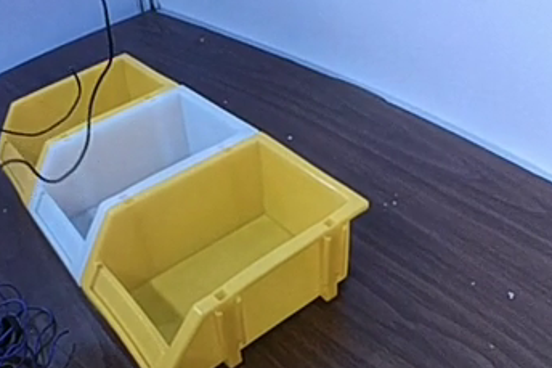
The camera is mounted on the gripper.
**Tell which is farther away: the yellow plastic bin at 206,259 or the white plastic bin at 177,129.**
the white plastic bin

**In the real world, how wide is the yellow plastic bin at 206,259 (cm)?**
approximately 18.1 cm

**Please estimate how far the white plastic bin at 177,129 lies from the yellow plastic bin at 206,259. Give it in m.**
approximately 0.150 m

